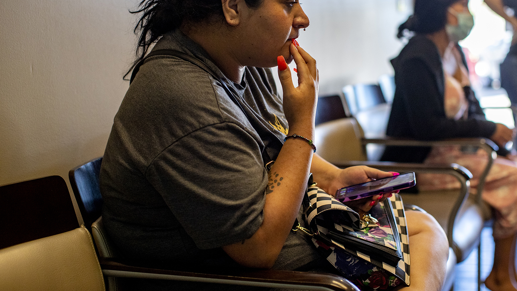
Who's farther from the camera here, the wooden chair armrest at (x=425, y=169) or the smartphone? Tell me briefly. The wooden chair armrest is further away.
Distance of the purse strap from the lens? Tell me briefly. The purse strap sits about 111.9 cm away.
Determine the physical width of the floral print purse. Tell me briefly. Around 20.3 cm, I'd say.
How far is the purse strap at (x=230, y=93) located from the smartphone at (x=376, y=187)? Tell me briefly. roughly 29.1 cm
